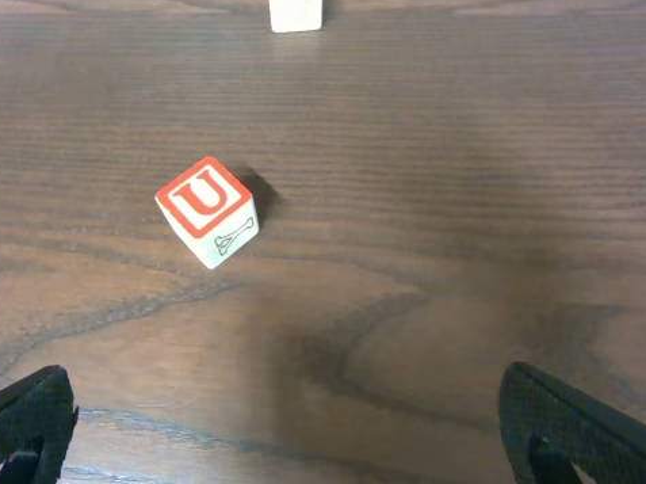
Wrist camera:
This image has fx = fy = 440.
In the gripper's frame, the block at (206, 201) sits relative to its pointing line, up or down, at 0.4 inches up.
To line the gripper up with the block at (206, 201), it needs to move 1.2 inches to the left.
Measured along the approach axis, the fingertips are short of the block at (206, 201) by 3.8 inches.
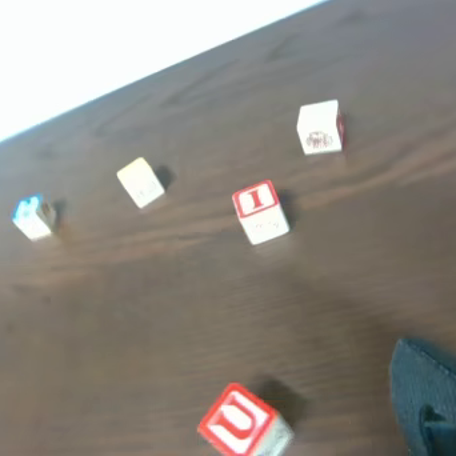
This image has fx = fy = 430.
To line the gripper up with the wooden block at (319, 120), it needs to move 4.4 inches to the right.
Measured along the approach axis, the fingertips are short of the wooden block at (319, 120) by 10.7 inches.
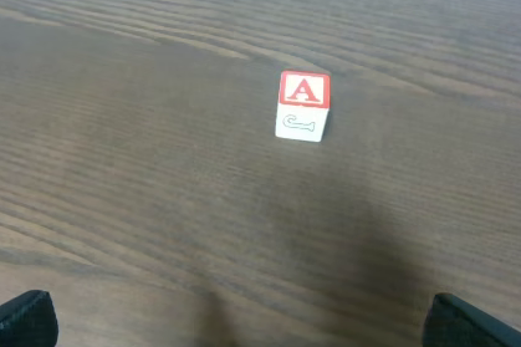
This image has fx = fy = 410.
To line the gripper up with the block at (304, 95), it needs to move 1.6 inches to the right.
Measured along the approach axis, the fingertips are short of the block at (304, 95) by 6.5 inches.
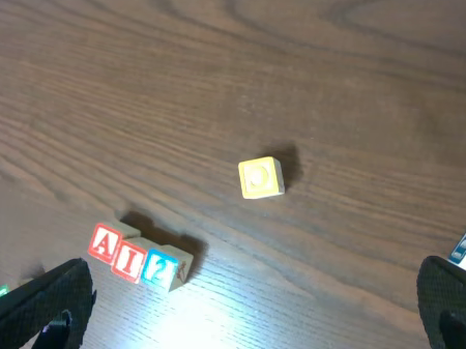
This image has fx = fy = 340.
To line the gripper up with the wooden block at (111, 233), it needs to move 5.0 inches to the left.
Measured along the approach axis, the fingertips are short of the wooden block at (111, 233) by 7.0 inches.
